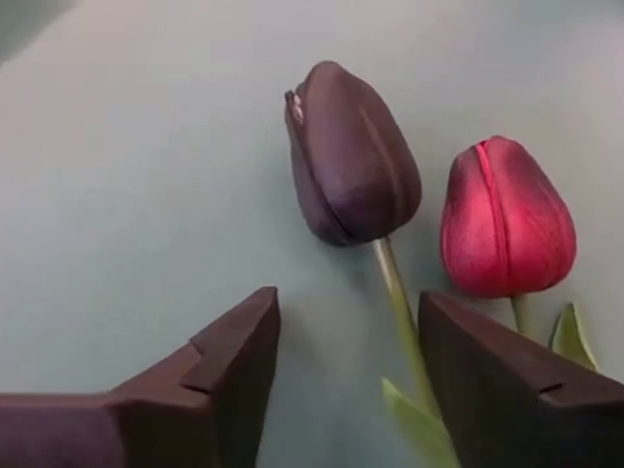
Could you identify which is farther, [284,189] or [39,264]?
[284,189]

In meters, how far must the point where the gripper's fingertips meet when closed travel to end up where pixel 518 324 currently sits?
0.048

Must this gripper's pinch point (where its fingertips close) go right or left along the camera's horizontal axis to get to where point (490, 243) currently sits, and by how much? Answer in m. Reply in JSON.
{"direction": "right", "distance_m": 0.031}

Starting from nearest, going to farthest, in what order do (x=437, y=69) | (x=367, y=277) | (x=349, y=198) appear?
(x=349, y=198) < (x=367, y=277) < (x=437, y=69)

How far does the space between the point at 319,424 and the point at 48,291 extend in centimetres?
6.7

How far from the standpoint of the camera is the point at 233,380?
65mm

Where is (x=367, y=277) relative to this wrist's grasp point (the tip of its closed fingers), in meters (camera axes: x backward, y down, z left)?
(-0.002, -0.008, -0.004)

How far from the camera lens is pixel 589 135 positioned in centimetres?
15.4

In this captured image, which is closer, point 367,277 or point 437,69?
point 367,277

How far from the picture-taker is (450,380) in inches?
3.39

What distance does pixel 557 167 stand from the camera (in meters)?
0.144

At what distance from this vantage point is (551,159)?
145 millimetres

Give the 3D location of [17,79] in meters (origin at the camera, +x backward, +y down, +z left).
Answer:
(-0.105, -0.039, 0.074)

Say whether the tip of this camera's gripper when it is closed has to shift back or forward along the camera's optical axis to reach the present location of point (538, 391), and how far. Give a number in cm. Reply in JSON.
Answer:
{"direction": "back", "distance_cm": 5.0}

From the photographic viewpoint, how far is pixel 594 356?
122 millimetres

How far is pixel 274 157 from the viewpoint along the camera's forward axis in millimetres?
117

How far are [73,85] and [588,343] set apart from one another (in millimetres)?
160

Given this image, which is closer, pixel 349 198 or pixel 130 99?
pixel 349 198

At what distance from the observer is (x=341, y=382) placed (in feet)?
0.330

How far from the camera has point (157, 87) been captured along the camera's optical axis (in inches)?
4.51

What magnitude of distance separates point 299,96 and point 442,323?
60mm

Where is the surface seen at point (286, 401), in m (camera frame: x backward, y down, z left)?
(-0.096, 0.038, 0.006)

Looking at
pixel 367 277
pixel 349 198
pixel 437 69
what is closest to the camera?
pixel 349 198

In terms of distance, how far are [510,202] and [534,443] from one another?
0.056 meters

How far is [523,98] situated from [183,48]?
117mm

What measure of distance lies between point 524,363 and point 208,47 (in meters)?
0.114

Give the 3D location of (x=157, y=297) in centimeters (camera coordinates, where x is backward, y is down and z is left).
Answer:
(-9.7, 1.4, 3.5)
